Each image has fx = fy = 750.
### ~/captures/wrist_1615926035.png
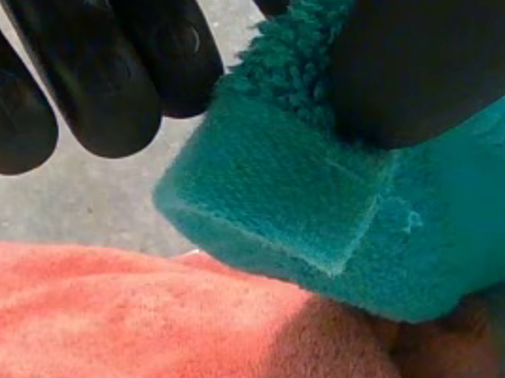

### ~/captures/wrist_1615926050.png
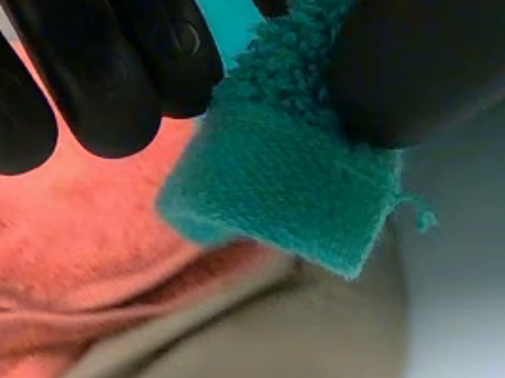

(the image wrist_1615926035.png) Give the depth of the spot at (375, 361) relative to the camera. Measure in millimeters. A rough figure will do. 263
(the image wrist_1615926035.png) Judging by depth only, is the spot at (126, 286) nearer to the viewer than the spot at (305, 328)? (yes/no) no
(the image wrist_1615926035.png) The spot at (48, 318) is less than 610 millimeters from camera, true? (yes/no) yes
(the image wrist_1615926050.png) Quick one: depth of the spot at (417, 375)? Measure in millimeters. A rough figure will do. 234
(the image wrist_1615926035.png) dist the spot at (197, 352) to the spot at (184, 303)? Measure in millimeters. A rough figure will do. 32
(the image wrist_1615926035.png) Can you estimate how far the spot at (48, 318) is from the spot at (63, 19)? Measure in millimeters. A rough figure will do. 250
